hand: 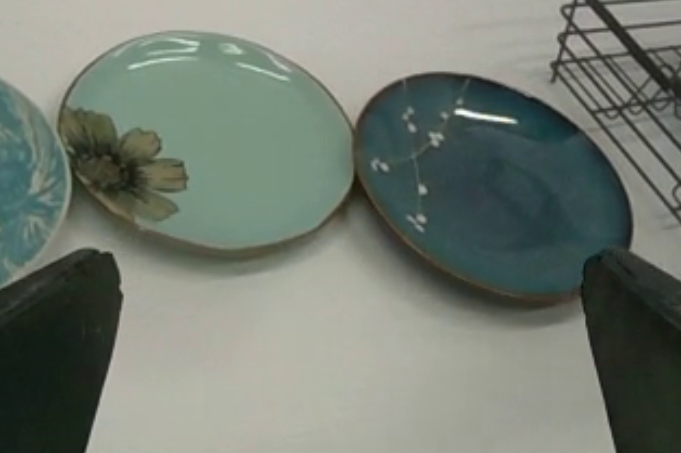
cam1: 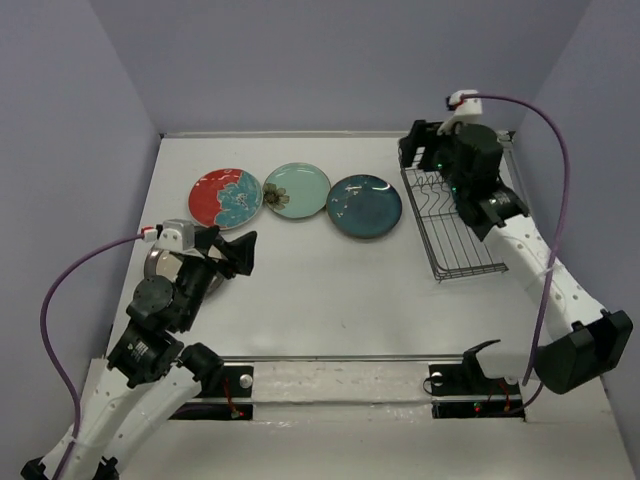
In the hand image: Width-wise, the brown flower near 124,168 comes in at 2.9 inches.
